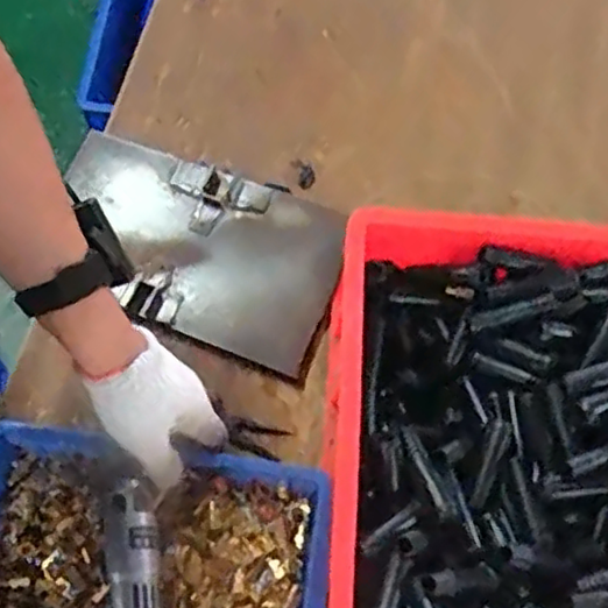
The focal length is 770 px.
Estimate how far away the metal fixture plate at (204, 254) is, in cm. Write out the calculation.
Opposite edges: (66, 178), (338, 283)
True size ≈ 29.2 cm
Apparent size = √((338 - 66)² + (283 - 178)²) = 292 px
Depth = focal length × true size / apparent size = 770 × 29.2 / 292 = 77.0 cm
